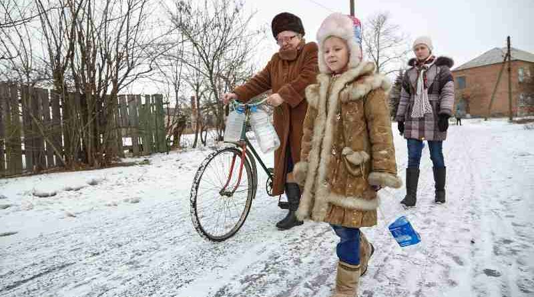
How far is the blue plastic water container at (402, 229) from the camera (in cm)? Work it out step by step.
Edges: (396, 218), (414, 244)
Actual span ~ 19.9 cm
Span in pixels = sqrt((414 - 396)**2 + (244 - 218)**2) = 32 px
Focal length ~ 320 px
Distance = focal length * actual span / span in pixels = 320 * 19.9 / 32 = 199.0 cm
